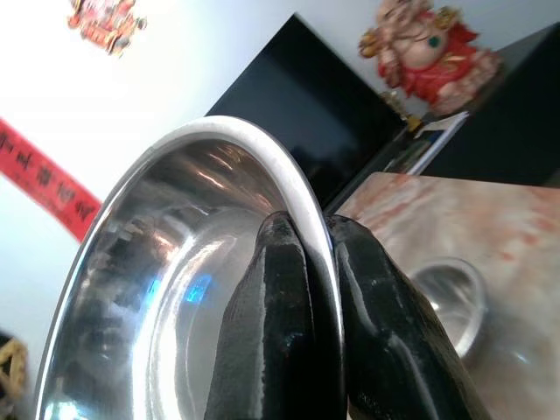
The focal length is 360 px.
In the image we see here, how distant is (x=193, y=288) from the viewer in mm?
174

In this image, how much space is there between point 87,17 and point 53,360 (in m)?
1.434

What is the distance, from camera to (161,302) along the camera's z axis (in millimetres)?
183

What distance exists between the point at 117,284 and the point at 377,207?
58.2 cm

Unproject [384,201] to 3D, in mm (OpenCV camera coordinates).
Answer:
(200, -11, 690)

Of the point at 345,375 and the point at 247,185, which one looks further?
the point at 247,185

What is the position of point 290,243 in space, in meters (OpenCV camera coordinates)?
(0.002, 0.007, 0.073)

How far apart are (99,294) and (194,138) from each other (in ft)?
0.356

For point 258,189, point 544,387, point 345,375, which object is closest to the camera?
point 345,375

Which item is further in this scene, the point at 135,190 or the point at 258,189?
the point at 135,190

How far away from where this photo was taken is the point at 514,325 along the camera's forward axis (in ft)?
0.897

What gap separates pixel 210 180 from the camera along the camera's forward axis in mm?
153

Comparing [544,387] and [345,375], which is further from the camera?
[544,387]

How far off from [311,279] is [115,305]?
5.92 inches

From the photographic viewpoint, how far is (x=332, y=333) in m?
0.066

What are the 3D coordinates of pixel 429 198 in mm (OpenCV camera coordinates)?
(226, -14, 542)

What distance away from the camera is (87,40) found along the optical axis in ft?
4.119

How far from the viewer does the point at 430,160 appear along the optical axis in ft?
3.542

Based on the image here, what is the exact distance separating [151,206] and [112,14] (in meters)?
1.389

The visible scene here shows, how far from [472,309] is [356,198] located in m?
0.507

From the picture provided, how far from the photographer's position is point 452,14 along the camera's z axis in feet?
4.098

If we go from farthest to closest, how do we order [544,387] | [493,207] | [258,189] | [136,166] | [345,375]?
1. [493,207]
2. [544,387]
3. [136,166]
4. [258,189]
5. [345,375]

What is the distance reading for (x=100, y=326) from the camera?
0.598 feet
